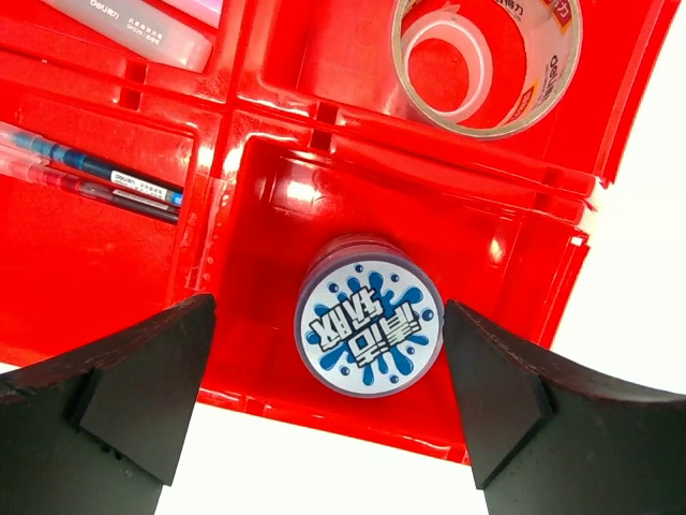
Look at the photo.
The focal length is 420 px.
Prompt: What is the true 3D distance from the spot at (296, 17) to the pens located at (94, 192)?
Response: around 13.9 cm

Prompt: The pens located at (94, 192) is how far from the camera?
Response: around 22.3 cm

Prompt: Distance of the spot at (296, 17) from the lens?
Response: around 17.9 cm

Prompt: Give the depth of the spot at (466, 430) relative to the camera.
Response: around 12.0 cm

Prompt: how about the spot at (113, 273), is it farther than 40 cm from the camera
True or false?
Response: false

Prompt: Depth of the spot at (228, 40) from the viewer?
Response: around 14.9 cm

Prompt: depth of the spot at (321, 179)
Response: around 23.1 cm

